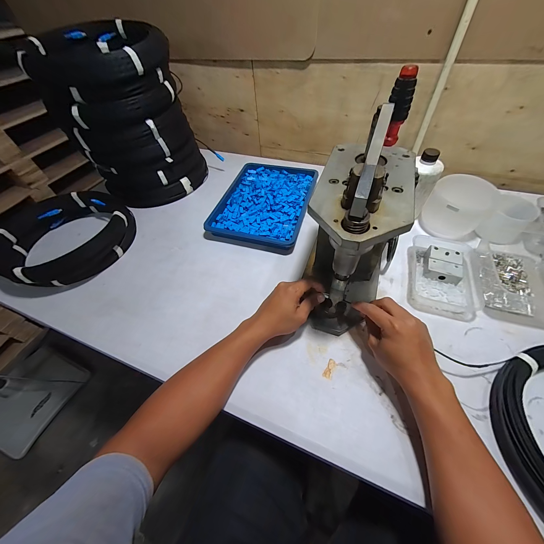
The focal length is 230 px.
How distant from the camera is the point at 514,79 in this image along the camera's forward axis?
563 millimetres

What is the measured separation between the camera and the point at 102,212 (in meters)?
0.695

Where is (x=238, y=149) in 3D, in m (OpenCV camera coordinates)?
(-0.136, -0.504, 0.960)

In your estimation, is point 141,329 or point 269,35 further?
point 269,35

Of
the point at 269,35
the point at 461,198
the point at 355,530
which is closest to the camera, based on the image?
the point at 355,530

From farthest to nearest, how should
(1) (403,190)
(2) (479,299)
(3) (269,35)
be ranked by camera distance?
(3) (269,35), (2) (479,299), (1) (403,190)

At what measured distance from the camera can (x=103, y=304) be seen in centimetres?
49.9

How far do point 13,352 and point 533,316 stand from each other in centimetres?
198.1

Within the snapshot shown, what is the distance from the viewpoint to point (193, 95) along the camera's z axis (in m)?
0.858

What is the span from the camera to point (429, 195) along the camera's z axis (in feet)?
1.819

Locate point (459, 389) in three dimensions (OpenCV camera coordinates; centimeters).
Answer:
(29.7, 18.6, 36.9)

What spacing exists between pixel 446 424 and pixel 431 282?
28.6 centimetres

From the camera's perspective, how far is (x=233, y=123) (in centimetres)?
90.0

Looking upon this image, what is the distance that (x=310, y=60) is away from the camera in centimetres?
66.8

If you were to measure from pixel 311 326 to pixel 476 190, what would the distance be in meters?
0.474

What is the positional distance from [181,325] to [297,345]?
23.3cm

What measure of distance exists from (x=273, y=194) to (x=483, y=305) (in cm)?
53.7

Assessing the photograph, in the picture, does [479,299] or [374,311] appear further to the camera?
[479,299]

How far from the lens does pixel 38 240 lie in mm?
618

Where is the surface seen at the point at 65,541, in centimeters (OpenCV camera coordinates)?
(-16.2, 21.1, 18.2)

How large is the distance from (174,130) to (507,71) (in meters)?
0.834

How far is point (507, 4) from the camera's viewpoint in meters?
0.465

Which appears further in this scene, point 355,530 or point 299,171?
point 299,171
